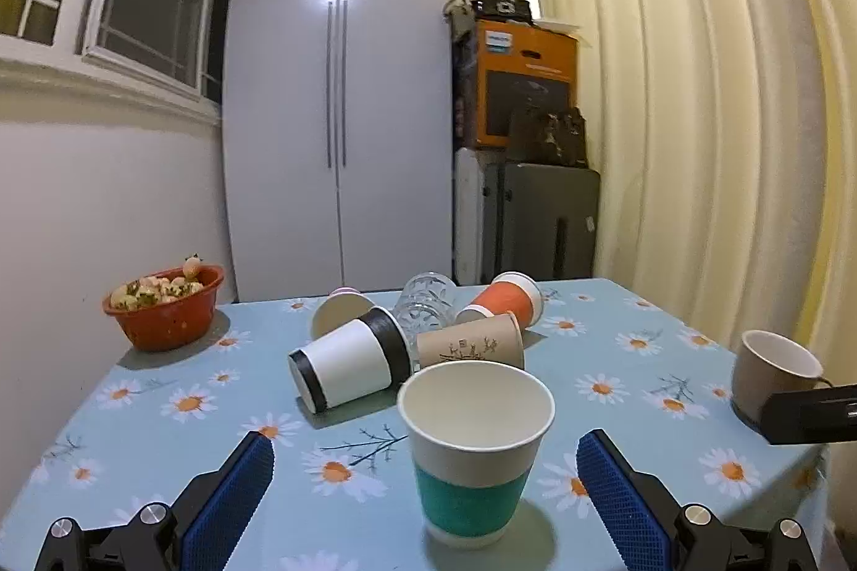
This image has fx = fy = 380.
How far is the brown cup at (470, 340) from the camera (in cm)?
32.3
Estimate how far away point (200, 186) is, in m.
1.22
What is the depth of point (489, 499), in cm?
16.6
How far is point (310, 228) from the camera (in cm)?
157.3
